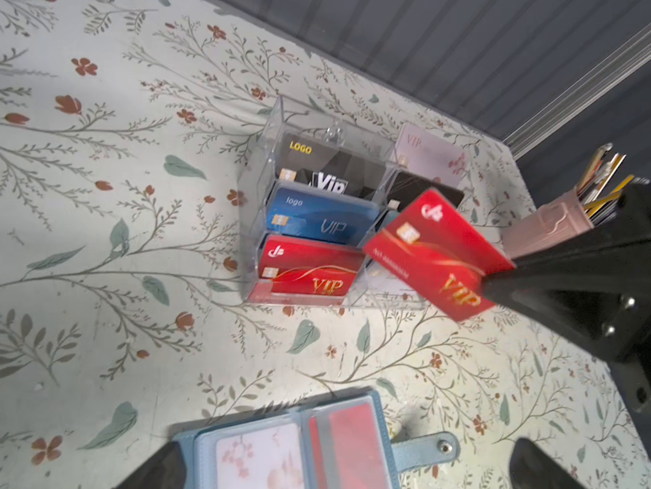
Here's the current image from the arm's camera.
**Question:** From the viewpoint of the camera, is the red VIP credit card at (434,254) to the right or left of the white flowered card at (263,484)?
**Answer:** right

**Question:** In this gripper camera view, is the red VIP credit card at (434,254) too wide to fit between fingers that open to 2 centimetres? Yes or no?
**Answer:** yes

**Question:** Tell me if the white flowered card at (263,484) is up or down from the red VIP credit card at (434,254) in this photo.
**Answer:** down

